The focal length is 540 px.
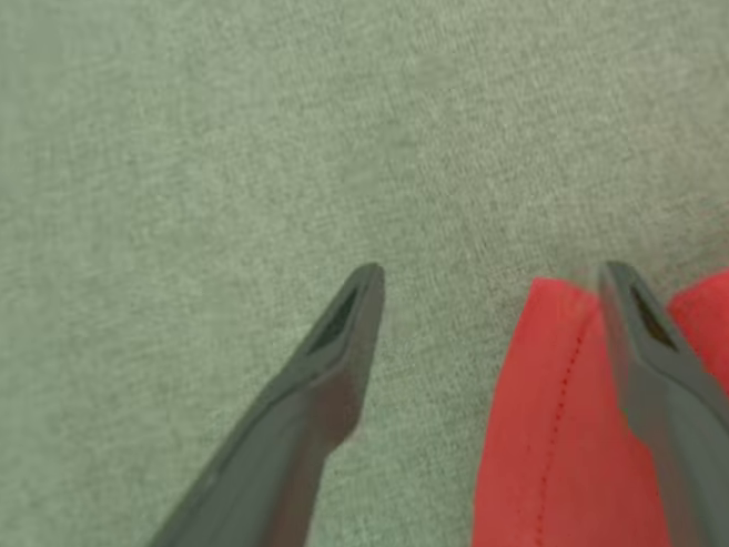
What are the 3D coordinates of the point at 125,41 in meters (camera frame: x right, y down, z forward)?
(-0.066, -0.065, 0.165)

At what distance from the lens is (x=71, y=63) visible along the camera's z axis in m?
0.168

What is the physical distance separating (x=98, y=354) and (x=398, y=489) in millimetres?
82

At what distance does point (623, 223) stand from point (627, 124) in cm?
2.6

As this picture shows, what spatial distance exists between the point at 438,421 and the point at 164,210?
0.088 meters

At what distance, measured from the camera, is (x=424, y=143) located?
137mm

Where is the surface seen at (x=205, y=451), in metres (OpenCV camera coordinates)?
(-0.037, 0.042, 0.139)

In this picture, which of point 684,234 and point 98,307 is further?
point 98,307

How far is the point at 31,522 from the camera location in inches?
5.81

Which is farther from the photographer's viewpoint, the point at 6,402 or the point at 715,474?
the point at 6,402

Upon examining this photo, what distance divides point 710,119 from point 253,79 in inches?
4.75

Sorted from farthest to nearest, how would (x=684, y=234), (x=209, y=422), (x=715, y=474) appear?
1. (x=209, y=422)
2. (x=684, y=234)
3. (x=715, y=474)

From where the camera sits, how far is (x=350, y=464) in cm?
13.0

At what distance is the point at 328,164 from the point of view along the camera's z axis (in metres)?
0.143

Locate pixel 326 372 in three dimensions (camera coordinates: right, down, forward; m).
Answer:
(-0.005, 0.014, 0.083)

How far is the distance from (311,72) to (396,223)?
0.048 metres

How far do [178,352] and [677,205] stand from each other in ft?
0.420

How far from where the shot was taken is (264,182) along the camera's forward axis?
0.479 feet

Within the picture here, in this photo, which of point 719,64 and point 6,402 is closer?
point 719,64

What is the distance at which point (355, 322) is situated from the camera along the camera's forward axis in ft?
0.302

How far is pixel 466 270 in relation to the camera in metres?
0.130

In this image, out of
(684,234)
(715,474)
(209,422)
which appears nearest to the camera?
(715,474)

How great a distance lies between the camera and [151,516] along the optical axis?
0.140 m
